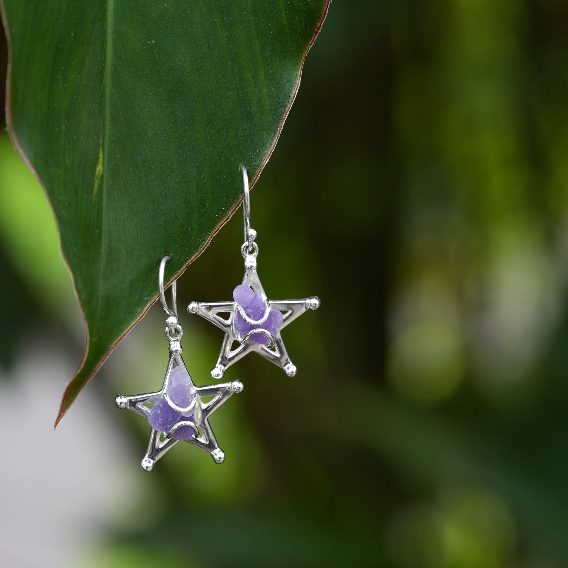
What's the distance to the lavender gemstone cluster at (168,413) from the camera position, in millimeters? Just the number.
167
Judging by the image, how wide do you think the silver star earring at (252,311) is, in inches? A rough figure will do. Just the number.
1
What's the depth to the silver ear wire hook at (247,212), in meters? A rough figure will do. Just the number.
0.17
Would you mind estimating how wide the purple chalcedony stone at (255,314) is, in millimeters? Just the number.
9
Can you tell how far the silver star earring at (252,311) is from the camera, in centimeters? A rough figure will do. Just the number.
17
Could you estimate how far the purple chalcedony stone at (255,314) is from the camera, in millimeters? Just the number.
169
